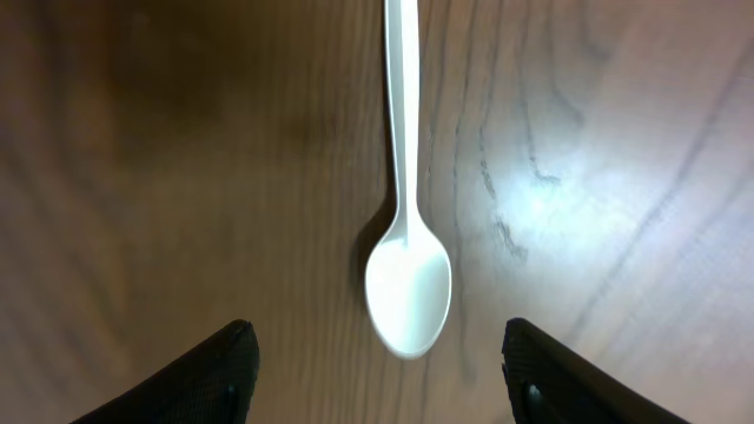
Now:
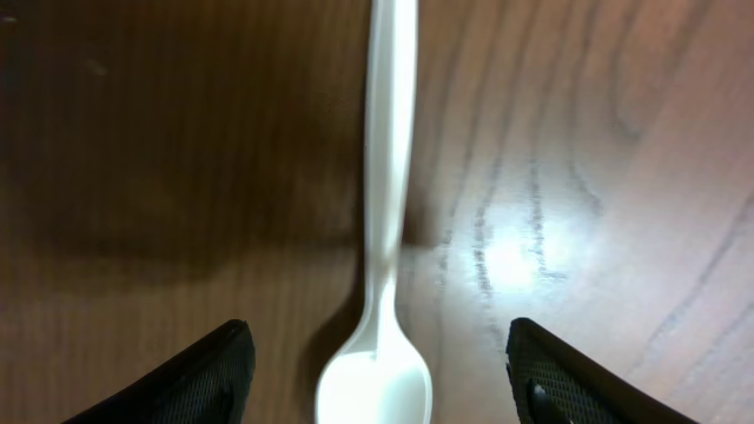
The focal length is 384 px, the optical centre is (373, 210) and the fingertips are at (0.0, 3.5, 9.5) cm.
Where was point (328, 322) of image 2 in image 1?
[370, 222]
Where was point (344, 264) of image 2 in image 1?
[379, 175]
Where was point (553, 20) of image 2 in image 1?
out of view
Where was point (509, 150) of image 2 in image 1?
[499, 76]
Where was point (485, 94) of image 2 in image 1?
[476, 33]
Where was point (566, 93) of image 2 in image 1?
[542, 25]
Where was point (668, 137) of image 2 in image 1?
[633, 55]
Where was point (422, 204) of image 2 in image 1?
[433, 125]
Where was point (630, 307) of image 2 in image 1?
[617, 203]
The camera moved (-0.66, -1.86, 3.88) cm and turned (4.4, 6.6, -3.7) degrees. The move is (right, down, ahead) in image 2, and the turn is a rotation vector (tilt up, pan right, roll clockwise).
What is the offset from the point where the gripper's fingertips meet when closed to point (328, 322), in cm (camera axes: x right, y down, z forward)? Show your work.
Match in image 1: (370, 222)
Lens distortion: small
With the camera's turn undone = (370, 222) rotated by (-4.4, -6.6, 3.7) degrees = (324, 250)
Disparity in y = 250 - 322 = -72 px
Pixels from centre = 250 - 210 = 40 px
Depth = (focal length * move down - pixels from centre * move ahead) / disparity = (384 * (-1.86) - 40 * 3.88) / (-72) = (-714.24 - 155.2) / (-72) = -869.44 / (-72) = 12.1 cm
Right of the camera = (x - centre x) * depth / focal length = (328 - 373) * 12.1 / 384 = -1.4 cm
Down from the camera = (y - centre y) * depth / focal length = (322 - 210) * 12.1 / 384 = 3.5 cm
From the fingertips = (right, down, depth) - fingertips = (-1.4, 3.5, 12.1) - (0.0, 3.5, 9.5) = (-1.4, 0.0, 2.6) cm
Would closing now pinch that exact spot? no
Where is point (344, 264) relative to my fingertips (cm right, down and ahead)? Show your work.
Match in image 1: (379, 175)
Lens distortion: small
With the camera's turn undone = (379, 175) rotated by (-4.4, -6.6, 3.7) degrees = (336, 204)
Disparity in y = 204 - 264 = -60 px
Pixels from centre = 204 - 210 = -6 px
Depth = (focal length * move down - pixels from centre * move ahead) / disparity = (384 * (-1.86) - (-6) * 3.88) / (-60) = (-714.24 - (-23.28)) / (-60) = -690.96 / (-60) = 11.5 cm
Right of the camera = (x - centre x) * depth / focal length = (344 - 373) * 11.5 / 384 = -0.9 cm
Down from the camera = (y - centre y) * depth / focal length = (264 - 210) * 11.5 / 384 = 1.6 cm
From the fingertips = (right, down, depth) - fingertips = (-0.9, 1.6, 11.5) - (0.0, 3.5, 9.5) = (-0.9, -1.9, 2.0) cm
Would closing now pinch that exact spot? no
